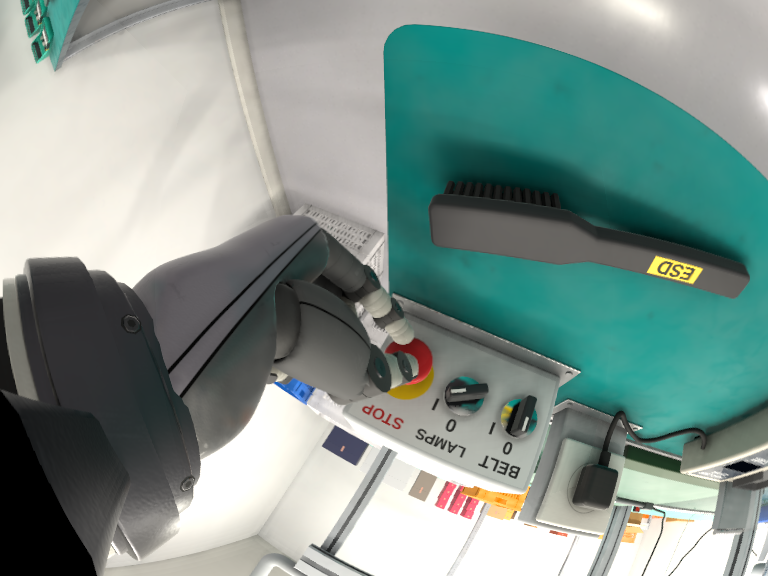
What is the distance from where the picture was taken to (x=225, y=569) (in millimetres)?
1584

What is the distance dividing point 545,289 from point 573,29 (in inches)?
30.27

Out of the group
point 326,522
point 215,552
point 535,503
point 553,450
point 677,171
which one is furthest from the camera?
point 326,522

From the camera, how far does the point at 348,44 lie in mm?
707

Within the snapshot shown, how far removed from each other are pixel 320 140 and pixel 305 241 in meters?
1.18

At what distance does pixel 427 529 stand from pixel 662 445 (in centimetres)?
407.8

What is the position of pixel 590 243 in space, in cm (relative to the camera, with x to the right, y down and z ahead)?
(8.2, -1.8, 9.5)

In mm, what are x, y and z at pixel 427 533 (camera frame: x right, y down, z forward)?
(580, 3273, 2882)

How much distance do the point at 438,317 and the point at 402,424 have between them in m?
0.09

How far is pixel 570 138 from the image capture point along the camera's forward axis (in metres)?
0.09

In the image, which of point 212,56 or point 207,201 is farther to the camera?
point 207,201

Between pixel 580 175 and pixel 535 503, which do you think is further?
pixel 535 503

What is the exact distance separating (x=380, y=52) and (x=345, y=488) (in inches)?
172.05

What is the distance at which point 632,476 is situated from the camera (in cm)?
24.9

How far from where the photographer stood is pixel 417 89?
10.7cm

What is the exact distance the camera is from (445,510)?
3.07m

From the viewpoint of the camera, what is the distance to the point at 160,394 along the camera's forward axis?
0.04 m

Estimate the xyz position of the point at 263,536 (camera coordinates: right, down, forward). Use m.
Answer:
(-1.695, 3.496, 2.786)

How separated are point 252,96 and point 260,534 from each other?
15.822 feet

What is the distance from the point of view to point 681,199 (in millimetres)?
73

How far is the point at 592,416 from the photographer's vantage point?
22.5 centimetres

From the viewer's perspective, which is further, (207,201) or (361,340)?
(207,201)

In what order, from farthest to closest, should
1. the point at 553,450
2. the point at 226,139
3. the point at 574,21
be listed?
the point at 226,139 > the point at 574,21 > the point at 553,450
